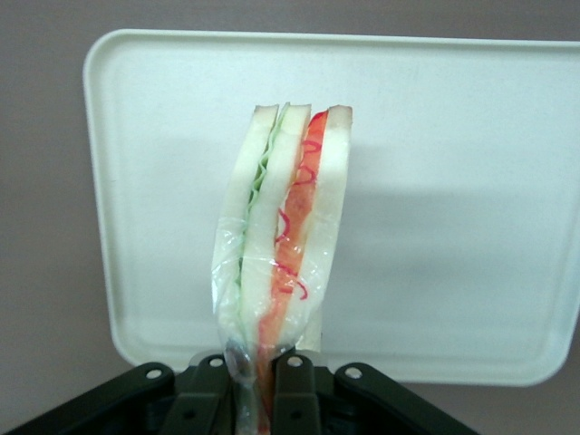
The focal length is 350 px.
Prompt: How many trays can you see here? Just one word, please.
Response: One

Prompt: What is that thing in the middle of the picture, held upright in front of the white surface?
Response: It's a sandwich in clear plastic wrapping.

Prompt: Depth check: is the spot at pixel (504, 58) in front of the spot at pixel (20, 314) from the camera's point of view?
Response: yep

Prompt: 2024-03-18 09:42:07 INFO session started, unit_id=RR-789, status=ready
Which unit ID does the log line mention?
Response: Unit ID RR-789

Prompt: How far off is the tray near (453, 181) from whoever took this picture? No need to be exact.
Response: 0.27 metres

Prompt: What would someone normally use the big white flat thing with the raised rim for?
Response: It's a tray, normally used for carrying or serving food and other items.

